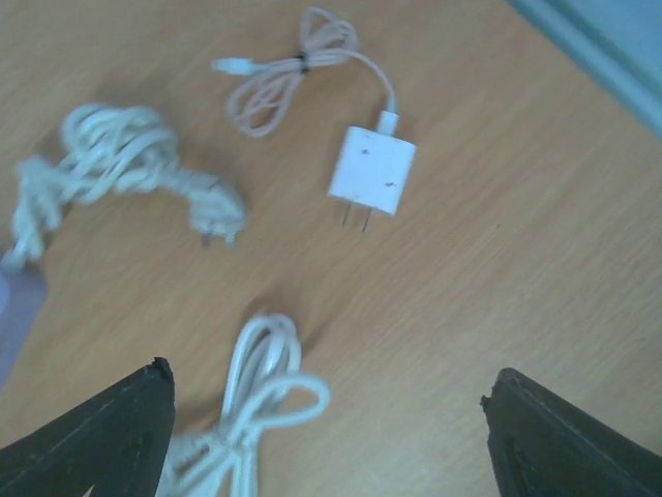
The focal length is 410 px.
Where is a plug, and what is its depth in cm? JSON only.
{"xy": [375, 159], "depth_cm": 23.5}
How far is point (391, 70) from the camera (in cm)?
25.9
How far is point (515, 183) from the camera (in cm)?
24.9
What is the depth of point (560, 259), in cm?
24.5
